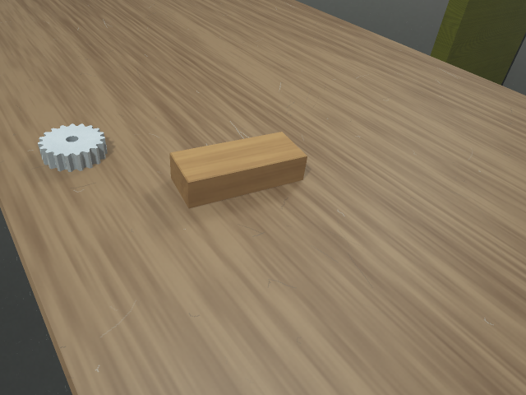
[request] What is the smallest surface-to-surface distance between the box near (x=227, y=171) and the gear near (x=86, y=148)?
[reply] Approx. 60 millimeters.
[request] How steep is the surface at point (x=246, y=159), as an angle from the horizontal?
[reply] Approx. 0 deg.
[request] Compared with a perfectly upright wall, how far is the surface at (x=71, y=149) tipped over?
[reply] Approx. 90 deg.
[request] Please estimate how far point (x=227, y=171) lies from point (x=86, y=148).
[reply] Approx. 116 millimeters.
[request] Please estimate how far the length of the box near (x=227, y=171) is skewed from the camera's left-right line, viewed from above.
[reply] Approx. 28 deg.
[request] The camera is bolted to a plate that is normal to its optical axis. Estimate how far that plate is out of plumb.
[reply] Approx. 38 deg.
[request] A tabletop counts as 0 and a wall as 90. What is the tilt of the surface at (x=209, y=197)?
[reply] Approx. 90 deg.
